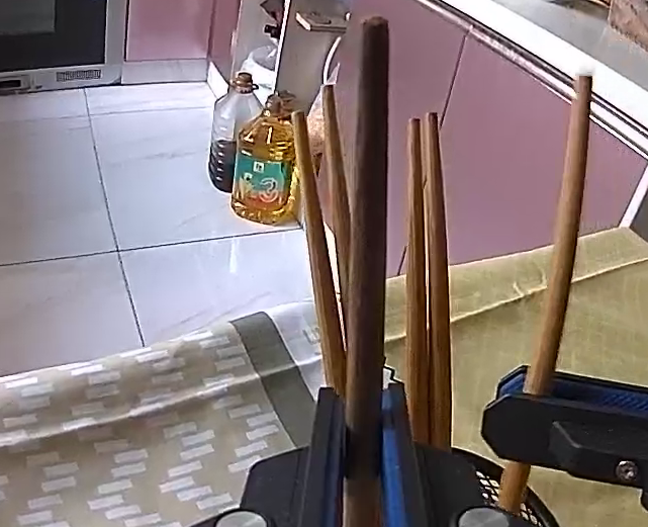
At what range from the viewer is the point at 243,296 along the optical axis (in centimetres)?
147.3

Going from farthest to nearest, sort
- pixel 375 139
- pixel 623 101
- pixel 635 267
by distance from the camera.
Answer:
pixel 623 101, pixel 635 267, pixel 375 139

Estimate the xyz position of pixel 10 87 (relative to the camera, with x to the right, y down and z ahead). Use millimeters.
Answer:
(-1178, -645, 2053)

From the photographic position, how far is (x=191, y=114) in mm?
2156

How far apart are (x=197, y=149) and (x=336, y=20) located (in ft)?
2.210

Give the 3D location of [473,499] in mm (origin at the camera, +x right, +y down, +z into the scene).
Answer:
(23, 37, 90)

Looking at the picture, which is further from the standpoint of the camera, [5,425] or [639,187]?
[639,187]

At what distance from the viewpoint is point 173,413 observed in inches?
11.67

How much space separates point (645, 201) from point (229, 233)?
116.2cm

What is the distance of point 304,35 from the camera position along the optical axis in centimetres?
163.2

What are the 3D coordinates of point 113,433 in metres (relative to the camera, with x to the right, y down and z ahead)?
(-0.101, 0.082, 0.280)

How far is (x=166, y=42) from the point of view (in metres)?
2.227

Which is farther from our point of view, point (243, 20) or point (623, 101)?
point (243, 20)

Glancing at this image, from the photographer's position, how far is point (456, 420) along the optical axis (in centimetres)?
33.0

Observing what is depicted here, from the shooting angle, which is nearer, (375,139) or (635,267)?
(375,139)

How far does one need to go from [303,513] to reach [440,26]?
40.90 inches

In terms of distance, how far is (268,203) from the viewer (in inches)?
65.73

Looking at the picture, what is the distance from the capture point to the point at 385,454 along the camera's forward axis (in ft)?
0.322

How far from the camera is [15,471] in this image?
251mm

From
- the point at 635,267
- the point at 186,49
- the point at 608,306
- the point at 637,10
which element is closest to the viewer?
the point at 608,306

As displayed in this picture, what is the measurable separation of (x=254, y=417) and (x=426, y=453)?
217 millimetres

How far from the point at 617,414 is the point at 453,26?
95.4cm

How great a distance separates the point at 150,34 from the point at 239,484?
221.6 centimetres
